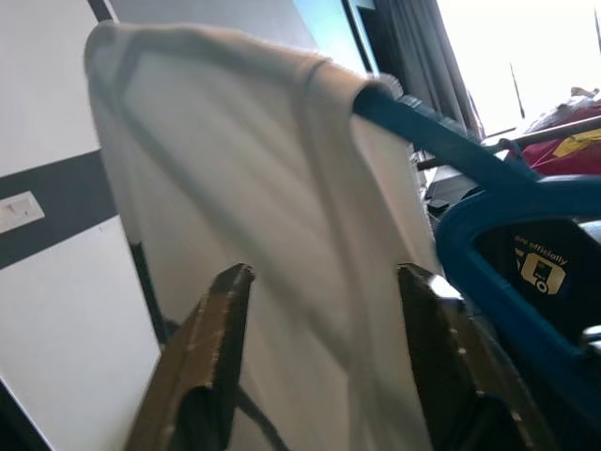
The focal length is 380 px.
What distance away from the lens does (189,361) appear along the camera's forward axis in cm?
7.1

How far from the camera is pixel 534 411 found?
0.214ft

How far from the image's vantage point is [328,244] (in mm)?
132

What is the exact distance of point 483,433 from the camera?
0.222 feet

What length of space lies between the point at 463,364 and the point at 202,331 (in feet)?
0.169

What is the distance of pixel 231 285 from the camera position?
9.9cm

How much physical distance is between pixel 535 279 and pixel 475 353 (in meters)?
0.646

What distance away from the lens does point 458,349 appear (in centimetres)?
7.3

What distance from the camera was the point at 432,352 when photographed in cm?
8.2

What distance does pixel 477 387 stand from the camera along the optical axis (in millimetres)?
66

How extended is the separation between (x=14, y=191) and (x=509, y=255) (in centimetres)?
113.6

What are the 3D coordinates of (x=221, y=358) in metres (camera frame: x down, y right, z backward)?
(0.025, -0.015, -0.072)

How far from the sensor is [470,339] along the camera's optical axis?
0.244 ft

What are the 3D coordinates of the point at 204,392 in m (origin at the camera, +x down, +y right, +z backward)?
(0.029, -0.017, -0.067)

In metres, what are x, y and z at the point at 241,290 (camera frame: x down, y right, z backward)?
(0.017, -0.016, -0.099)
